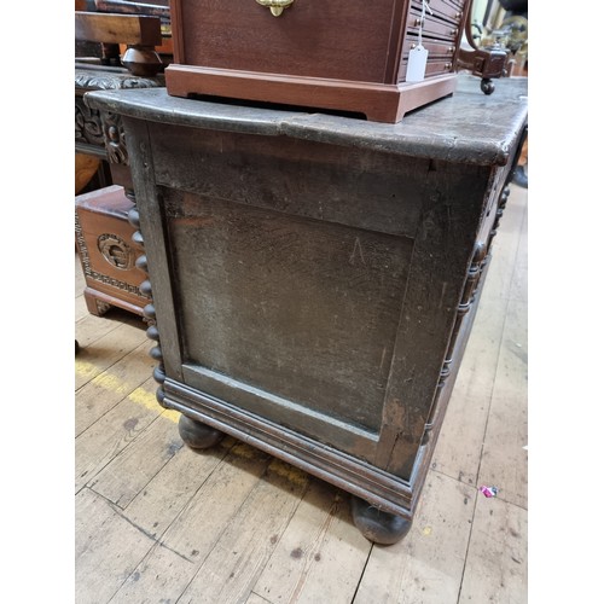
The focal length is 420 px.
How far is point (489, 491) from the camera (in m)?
1.080
